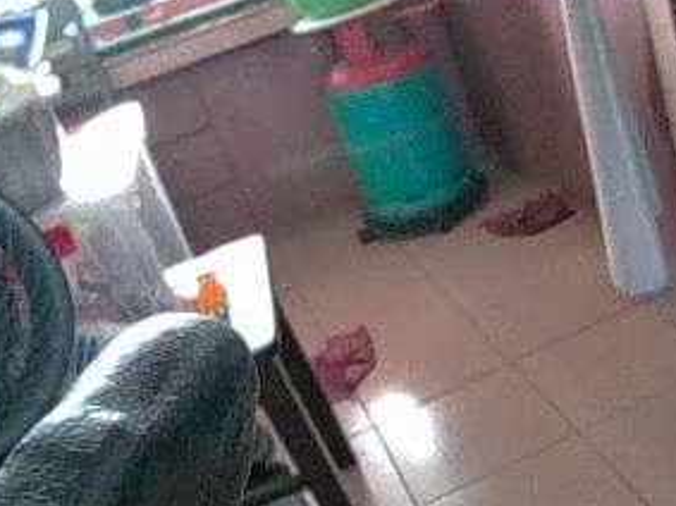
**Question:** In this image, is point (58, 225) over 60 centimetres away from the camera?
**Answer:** yes

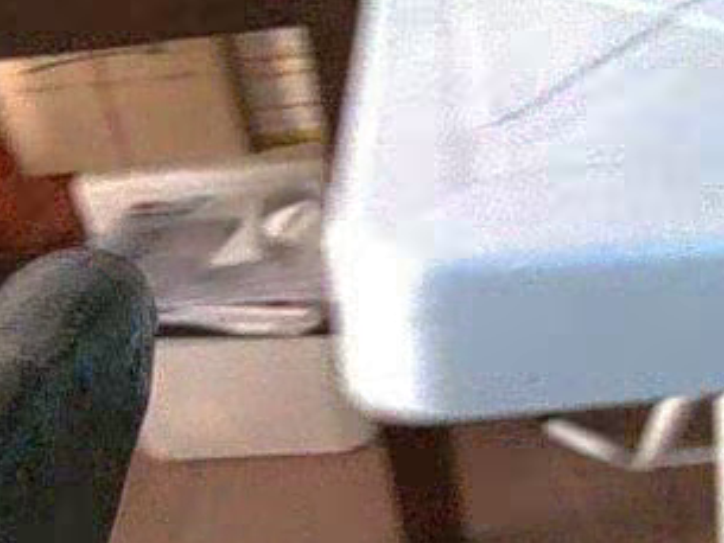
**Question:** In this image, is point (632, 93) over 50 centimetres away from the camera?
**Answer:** no

